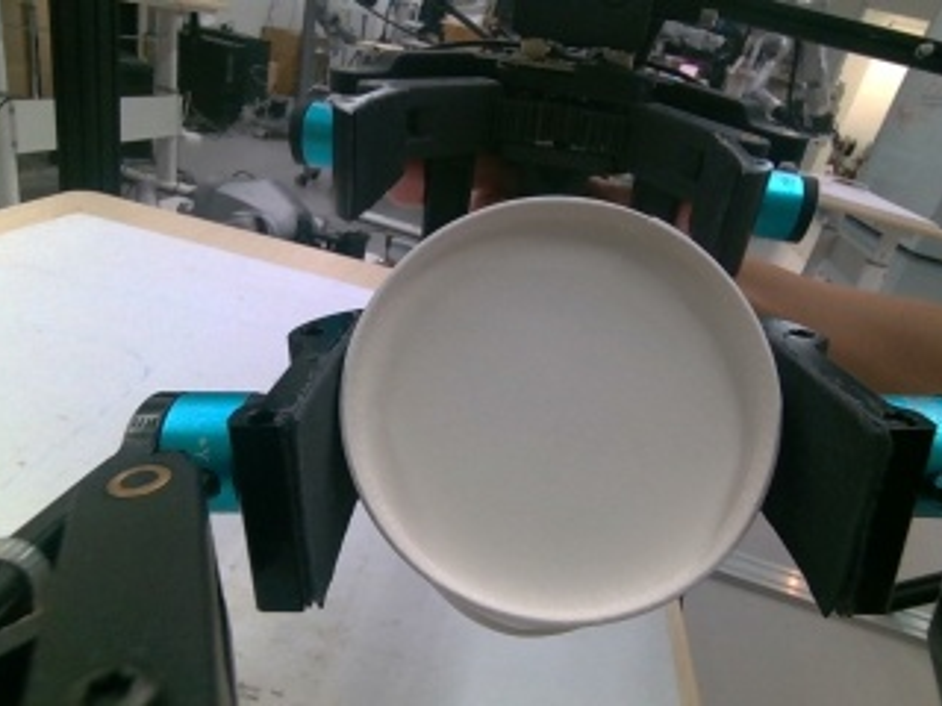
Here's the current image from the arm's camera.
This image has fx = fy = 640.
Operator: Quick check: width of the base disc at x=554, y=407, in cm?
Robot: 5.5 centimeters
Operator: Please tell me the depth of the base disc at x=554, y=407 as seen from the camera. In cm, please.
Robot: 8.5 centimeters
